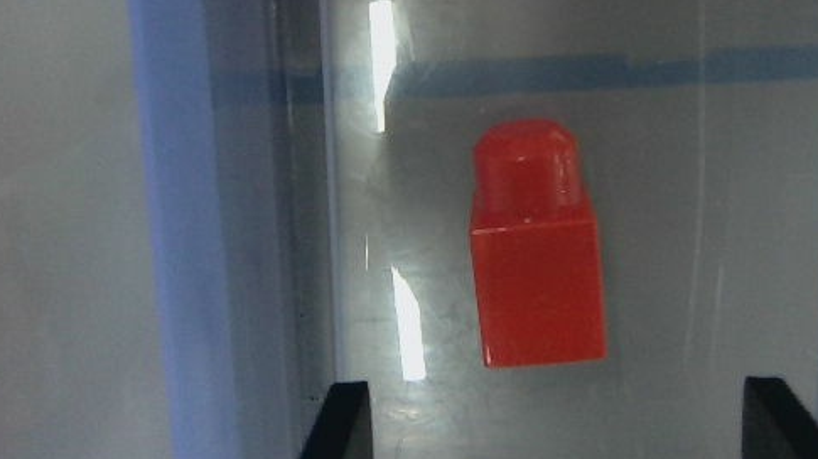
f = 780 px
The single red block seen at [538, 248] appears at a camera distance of 0.189 meters.
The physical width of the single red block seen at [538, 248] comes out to 0.031 meters.
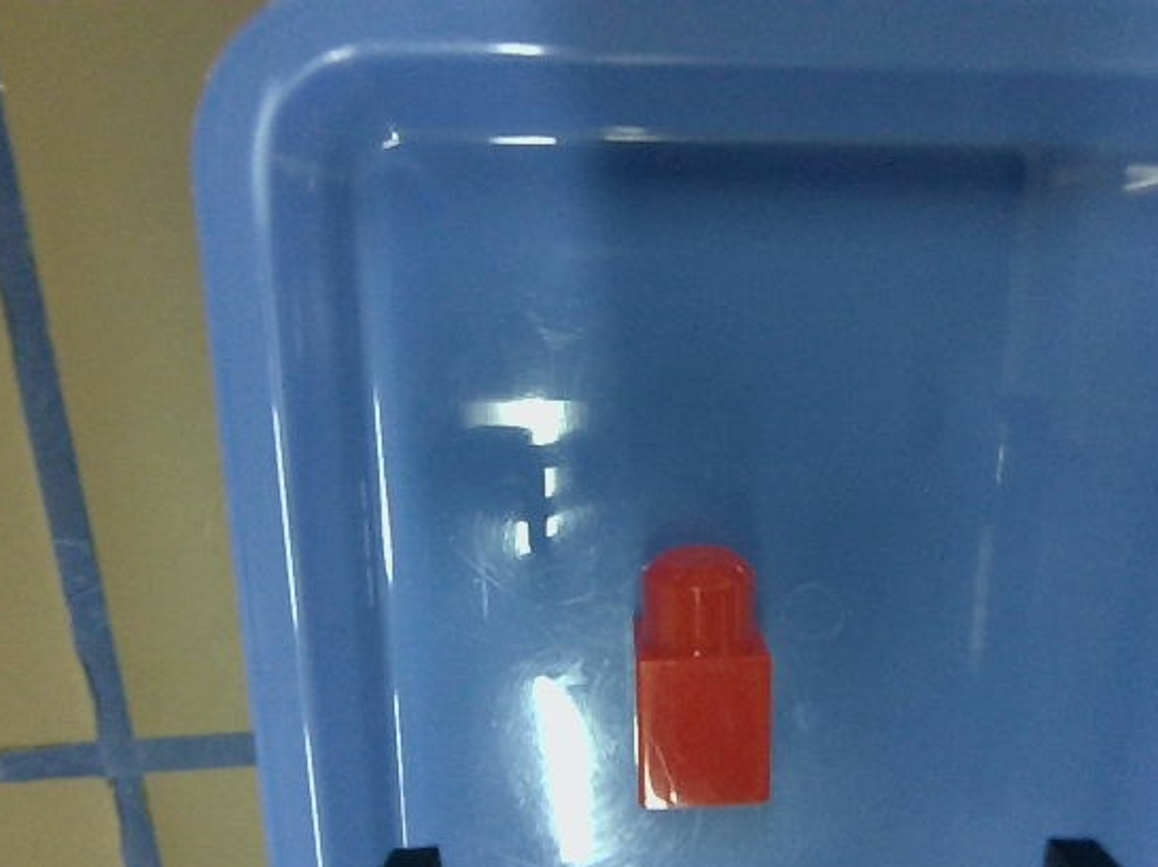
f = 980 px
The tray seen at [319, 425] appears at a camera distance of 0.227 meters.
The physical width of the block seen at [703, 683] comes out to 0.031 meters.
